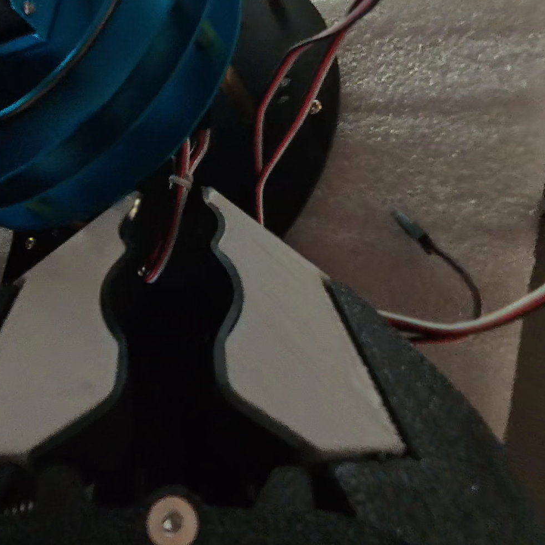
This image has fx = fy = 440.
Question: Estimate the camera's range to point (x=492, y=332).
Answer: about 13 cm

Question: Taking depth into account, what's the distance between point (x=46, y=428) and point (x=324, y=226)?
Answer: about 11 cm

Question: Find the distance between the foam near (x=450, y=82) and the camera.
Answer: about 15 cm

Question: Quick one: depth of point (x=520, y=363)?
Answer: about 13 cm

